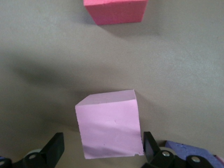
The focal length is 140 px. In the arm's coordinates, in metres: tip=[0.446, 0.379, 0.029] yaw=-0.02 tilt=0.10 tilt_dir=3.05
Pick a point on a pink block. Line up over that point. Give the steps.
Pink block: pixel (108, 127)
Where the gripper would land: (104, 133)
Gap right in the picture ≈ 0.010 m
Gap up in the picture ≈ 0.020 m
Picture right, in the arm's axes = (cos(yaw), sin(yaw)) = (cos(-0.02), sin(-0.02)) = (1.000, -0.020)
Picture up, in the arm's axes = (-sin(yaw), cos(yaw)) = (0.020, 1.000)
Move = gap right * picture right + gap up * picture up = 0.010 * (1.000, -0.020) + 0.020 * (0.020, 1.000) = (0.010, 0.020) m
Goal = tip + move = (0.446, 0.379) + (0.010, 0.020) = (0.456, 0.399) m
Distance to move = sqrt(0.010^2 + 0.020^2) = 0.022 m
Lined up to begin with (within 0.02 m)? 0.022 >= 0.02, so no
